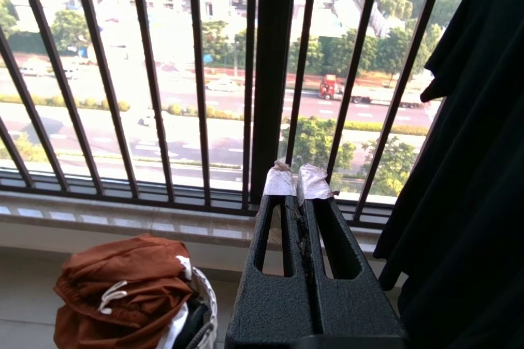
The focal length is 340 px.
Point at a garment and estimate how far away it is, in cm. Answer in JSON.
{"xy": [112, 328], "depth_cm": 70.9}
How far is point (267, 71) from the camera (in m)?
0.818
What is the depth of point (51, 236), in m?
1.254
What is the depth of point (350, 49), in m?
0.798
